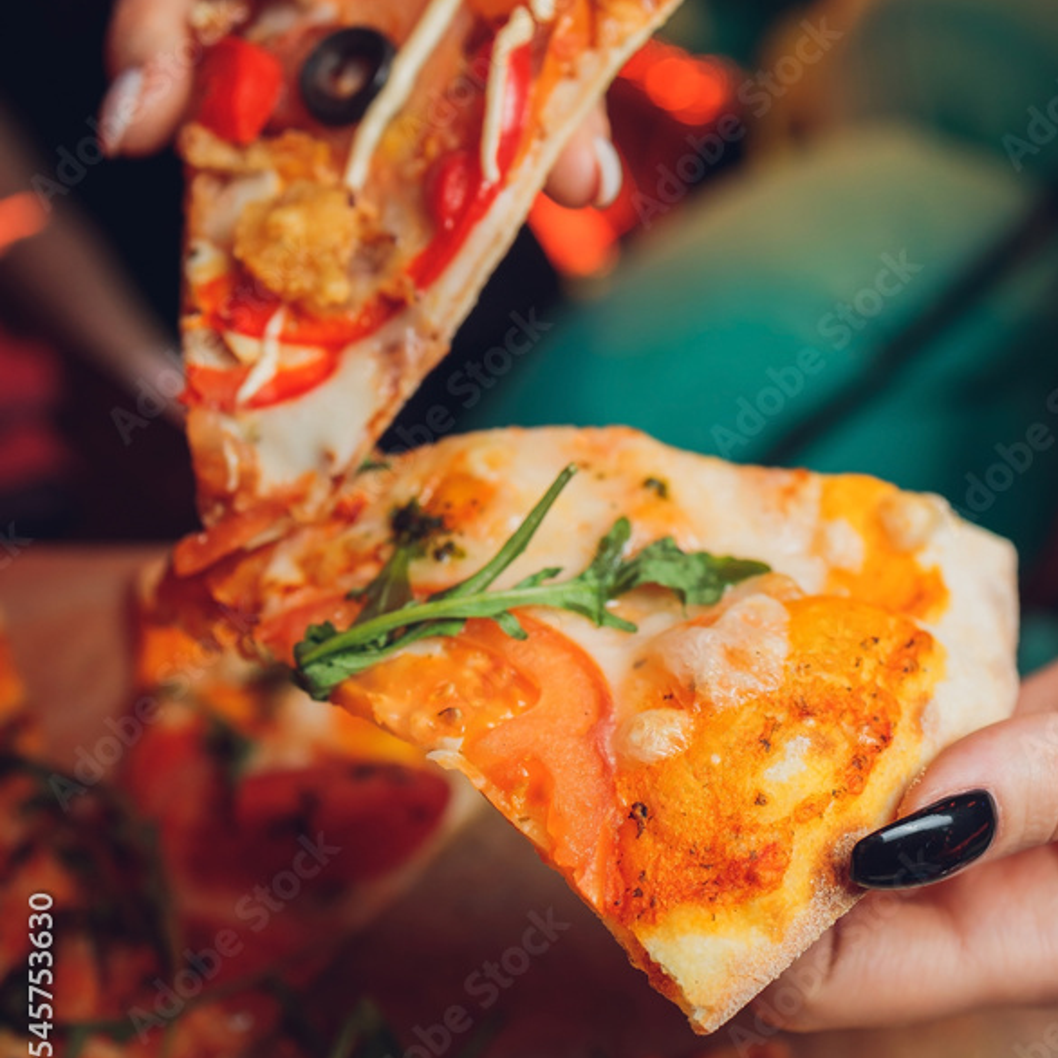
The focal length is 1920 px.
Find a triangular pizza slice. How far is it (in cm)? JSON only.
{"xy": [652, 667], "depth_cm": 27.5}
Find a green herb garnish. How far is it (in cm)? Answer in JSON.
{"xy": [501, 605], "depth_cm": 27.8}
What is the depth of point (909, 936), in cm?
31.0
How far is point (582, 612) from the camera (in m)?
0.283
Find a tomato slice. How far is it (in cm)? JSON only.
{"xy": [296, 327], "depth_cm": 30.4}
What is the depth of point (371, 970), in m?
0.403
